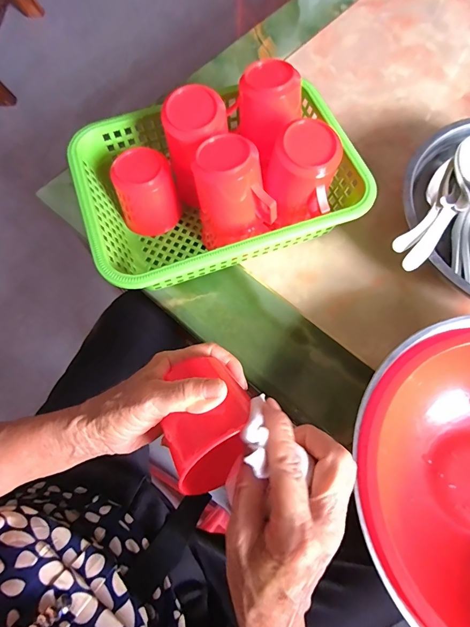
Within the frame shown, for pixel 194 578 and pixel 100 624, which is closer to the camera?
pixel 100 624

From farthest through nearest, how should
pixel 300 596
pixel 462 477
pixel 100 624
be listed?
pixel 462 477 → pixel 100 624 → pixel 300 596

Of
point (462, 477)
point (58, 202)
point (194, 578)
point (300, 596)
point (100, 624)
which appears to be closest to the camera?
point (300, 596)

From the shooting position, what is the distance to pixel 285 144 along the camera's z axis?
1.086 ft

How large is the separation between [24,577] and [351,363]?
335 mm

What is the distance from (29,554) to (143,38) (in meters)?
1.673

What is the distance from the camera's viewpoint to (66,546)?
291 millimetres

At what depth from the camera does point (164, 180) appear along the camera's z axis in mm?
382

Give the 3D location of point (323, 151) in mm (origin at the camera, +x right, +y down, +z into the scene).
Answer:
(84, -153, 330)

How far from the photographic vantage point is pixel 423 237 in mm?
350

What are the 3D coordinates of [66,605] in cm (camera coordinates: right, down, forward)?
(-12.2, 21.1, 25.2)

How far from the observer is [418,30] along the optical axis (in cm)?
58.2

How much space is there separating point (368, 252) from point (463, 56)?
410mm

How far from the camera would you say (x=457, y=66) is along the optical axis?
0.550 metres

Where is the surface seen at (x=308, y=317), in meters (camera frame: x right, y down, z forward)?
(0.085, 0.005, 0.400)

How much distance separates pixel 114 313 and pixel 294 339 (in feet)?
0.815

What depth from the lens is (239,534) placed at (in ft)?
0.681

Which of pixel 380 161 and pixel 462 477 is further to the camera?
pixel 380 161

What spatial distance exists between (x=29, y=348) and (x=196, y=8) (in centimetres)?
143.8

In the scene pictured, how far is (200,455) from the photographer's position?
0.216 metres

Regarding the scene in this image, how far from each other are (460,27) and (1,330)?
1148 millimetres

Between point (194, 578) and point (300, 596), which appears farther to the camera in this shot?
point (194, 578)

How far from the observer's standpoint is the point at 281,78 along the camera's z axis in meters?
0.358
